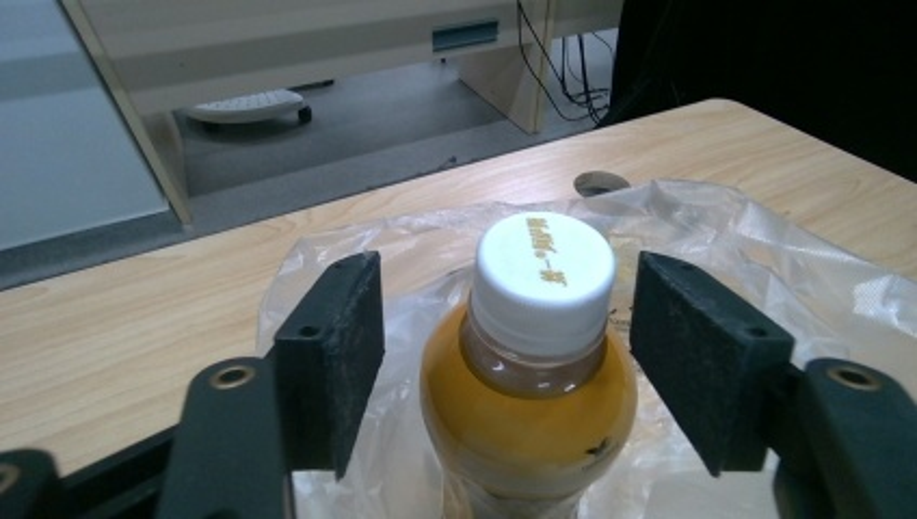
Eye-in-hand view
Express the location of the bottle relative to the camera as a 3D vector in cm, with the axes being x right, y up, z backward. (1.5, -2.3, -10.2)
